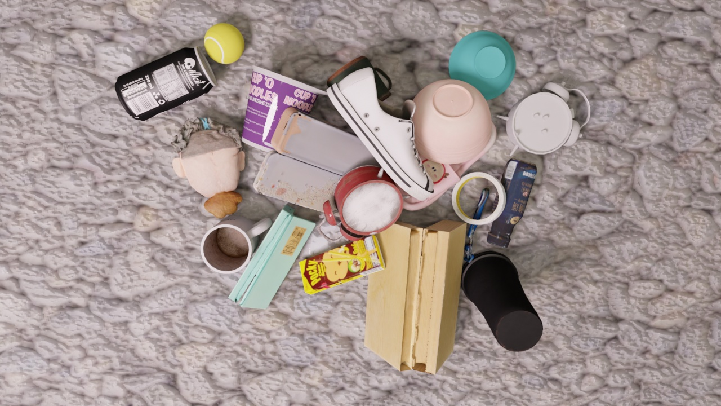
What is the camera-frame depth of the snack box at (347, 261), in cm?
91.7
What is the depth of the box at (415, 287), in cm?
91.1
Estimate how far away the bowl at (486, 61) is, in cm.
90.3
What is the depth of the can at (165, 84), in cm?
86.1
